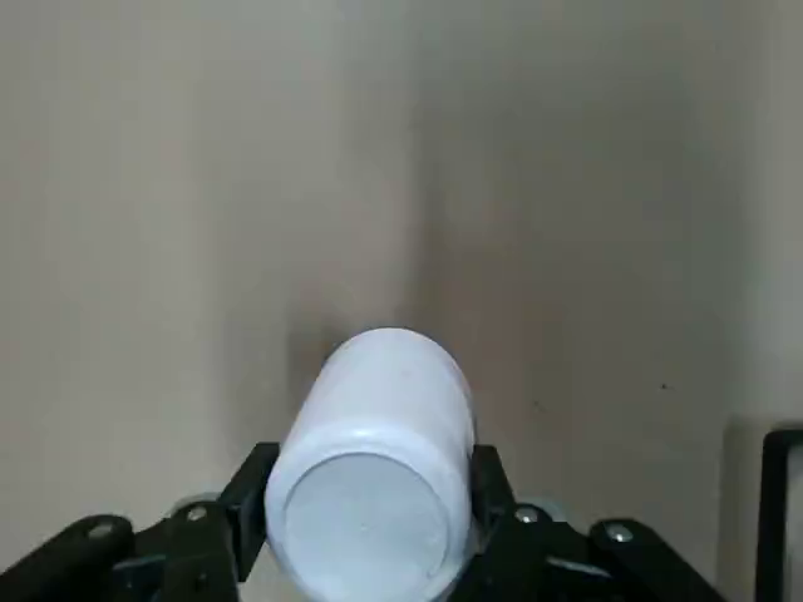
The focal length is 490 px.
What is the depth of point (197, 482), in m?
0.216
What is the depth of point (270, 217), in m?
0.202
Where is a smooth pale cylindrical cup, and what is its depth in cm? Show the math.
Location: (369, 501)
Opposite edges: (275, 465), (468, 465)
Size in pixels = 468 - 275 = 193 px
Actual size ≈ 5.2 cm
Distance = focal length * actual size / size in pixels = 490 * 5.2 / 193 = 13.2 cm
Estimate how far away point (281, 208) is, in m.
0.201
